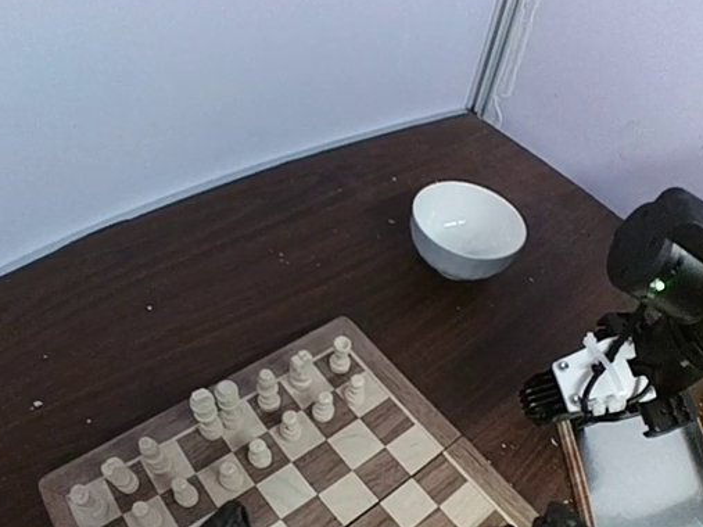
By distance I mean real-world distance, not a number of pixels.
the point at 318,377 to the point at 70,311 straight line: 25 cm
est. distance the point at 336,517 to the point at 675,13: 73 cm
range delta the point at 70,311 minus the point at 336,517: 12 cm
distance the point at 373,35 to the point at 566,63: 33 cm
estimated depth of the point at 318,377: 35 cm
